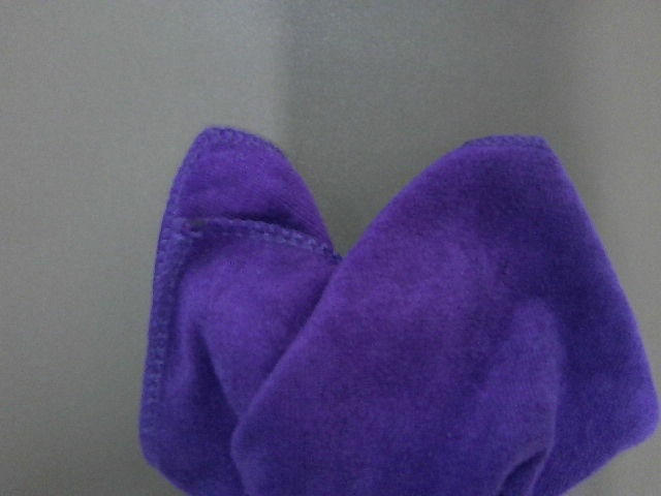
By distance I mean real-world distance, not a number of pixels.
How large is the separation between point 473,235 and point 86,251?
129mm

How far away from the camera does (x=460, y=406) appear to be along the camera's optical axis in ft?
0.455

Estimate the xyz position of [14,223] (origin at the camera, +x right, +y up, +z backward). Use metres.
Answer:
(-0.109, 0.008, -0.163)

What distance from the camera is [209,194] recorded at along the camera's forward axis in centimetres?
15.1

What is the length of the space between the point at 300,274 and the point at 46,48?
0.116 metres

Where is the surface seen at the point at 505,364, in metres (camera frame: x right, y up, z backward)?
(0.052, -0.035, -0.142)

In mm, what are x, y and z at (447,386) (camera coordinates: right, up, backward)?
(34, -41, -139)

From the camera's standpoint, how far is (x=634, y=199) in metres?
0.169

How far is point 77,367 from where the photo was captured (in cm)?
16.7

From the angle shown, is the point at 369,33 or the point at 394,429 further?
the point at 369,33

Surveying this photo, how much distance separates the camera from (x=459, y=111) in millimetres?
166

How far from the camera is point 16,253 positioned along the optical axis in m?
0.164

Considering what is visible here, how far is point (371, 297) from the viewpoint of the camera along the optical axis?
5.39 inches

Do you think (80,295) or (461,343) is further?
(80,295)

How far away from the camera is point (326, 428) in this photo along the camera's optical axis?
130mm

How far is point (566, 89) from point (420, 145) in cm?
5.4

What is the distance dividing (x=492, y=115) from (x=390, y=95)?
0.036 m

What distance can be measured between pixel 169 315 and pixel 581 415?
128mm

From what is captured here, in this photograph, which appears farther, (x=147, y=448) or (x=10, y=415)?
(x=10, y=415)

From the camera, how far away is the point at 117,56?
0.528 ft

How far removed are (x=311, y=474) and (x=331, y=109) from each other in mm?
115
